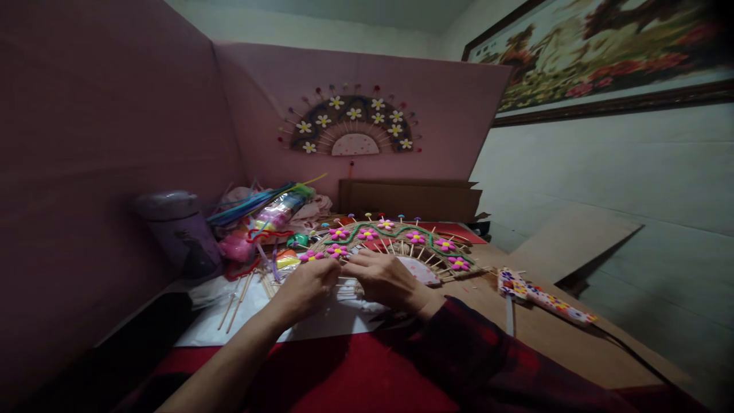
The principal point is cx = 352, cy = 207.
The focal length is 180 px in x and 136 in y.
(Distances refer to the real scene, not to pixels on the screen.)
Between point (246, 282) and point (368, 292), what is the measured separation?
0.252 metres

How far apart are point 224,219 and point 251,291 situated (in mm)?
191

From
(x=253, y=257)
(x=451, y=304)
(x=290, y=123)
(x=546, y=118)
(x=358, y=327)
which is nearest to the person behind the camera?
(x=451, y=304)

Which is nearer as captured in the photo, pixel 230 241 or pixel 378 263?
pixel 378 263

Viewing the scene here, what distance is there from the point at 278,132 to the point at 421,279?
0.601m

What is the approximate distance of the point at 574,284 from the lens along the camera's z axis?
3.466 ft

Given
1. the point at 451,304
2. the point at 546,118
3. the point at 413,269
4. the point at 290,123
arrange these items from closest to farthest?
the point at 451,304
the point at 413,269
the point at 290,123
the point at 546,118

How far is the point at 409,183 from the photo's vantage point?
641 millimetres

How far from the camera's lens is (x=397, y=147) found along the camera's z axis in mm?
564

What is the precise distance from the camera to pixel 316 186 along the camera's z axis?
1.977 feet

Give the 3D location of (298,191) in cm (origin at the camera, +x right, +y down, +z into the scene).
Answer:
(-16.2, -6.5, 53.6)

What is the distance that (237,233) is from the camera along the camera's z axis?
390 millimetres

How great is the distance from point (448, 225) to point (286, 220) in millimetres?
546

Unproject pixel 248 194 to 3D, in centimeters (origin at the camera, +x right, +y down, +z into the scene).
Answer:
(-27.3, -4.4, 46.9)

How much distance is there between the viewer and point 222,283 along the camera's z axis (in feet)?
1.087

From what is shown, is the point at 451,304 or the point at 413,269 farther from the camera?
the point at 413,269

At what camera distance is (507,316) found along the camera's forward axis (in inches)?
11.28

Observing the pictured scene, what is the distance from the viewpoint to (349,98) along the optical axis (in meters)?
0.478

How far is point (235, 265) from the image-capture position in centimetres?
38.7

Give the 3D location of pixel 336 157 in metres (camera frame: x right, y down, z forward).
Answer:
(-0.049, -0.209, 0.568)

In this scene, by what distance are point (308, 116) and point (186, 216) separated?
433 mm

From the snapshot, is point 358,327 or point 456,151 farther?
point 456,151

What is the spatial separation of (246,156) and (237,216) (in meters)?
0.283
